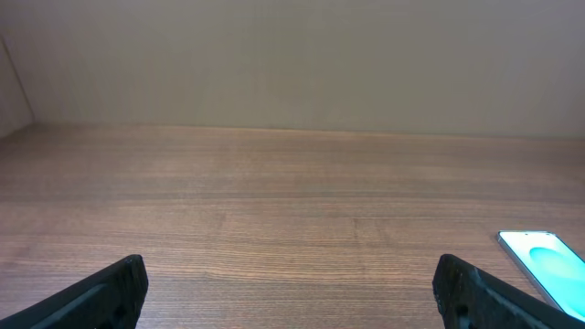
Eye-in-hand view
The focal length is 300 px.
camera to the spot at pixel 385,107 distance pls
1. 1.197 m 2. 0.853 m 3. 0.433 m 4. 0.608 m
4.
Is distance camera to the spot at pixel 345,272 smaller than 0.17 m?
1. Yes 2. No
2.
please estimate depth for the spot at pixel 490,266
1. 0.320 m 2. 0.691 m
1.
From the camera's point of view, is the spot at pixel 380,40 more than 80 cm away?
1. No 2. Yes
1.
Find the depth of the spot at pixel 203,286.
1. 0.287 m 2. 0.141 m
1.
